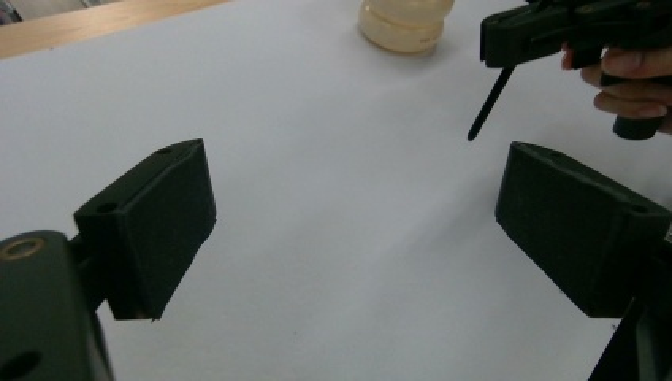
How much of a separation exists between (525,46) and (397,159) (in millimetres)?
137

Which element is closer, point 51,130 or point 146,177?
point 146,177

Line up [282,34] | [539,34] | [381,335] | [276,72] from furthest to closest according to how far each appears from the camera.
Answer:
1. [282,34]
2. [276,72]
3. [381,335]
4. [539,34]

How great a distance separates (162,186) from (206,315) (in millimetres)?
159

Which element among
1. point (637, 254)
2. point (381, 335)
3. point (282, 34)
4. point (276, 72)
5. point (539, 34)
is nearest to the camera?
point (637, 254)

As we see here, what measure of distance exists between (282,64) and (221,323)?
265mm

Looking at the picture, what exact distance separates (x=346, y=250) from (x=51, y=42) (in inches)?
15.65

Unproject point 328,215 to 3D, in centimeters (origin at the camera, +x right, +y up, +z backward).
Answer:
(-0.5, -1.8, -26.2)

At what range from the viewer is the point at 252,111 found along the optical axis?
12.49 inches

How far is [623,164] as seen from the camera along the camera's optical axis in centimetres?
34.4

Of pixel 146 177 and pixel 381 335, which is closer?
pixel 146 177

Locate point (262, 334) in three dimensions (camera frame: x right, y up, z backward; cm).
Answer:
(-4.4, -8.6, -20.7)

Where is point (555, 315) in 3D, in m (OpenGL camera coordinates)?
(0.154, -0.087, -0.239)

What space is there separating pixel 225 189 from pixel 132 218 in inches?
7.99

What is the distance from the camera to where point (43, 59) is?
324 mm

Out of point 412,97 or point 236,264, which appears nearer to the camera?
point 236,264

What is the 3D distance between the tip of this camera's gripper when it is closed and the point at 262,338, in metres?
0.144

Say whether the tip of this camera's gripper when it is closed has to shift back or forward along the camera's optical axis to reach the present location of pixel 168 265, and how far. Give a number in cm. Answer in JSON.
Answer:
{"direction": "back", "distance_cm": 2.9}

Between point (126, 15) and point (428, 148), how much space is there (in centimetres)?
39.7

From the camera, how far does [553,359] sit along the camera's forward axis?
0.726 ft

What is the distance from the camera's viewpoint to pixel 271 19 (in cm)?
41.3

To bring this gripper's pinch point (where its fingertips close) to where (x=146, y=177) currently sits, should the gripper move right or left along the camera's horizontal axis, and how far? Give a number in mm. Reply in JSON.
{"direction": "left", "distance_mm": 47}

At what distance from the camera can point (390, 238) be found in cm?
25.7

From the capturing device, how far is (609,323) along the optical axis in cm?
24.1

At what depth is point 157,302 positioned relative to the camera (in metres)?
0.075

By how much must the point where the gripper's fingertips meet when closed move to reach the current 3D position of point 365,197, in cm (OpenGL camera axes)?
(1.9, -1.0, -16.9)

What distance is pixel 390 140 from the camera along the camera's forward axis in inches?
12.50
